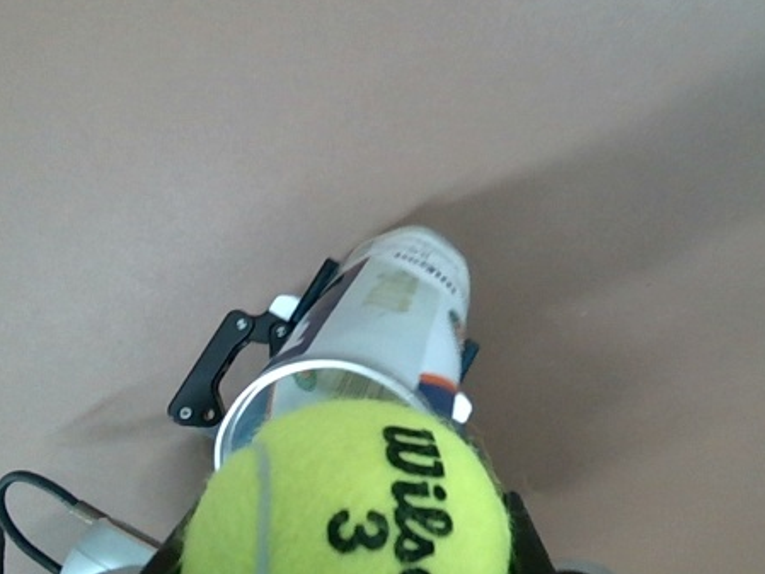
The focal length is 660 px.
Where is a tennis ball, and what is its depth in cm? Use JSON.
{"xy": [348, 544], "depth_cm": 10.0}
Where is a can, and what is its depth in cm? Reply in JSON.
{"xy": [382, 334], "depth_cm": 23.0}
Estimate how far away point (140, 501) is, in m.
0.48
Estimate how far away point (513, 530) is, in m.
0.13
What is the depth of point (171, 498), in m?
0.47
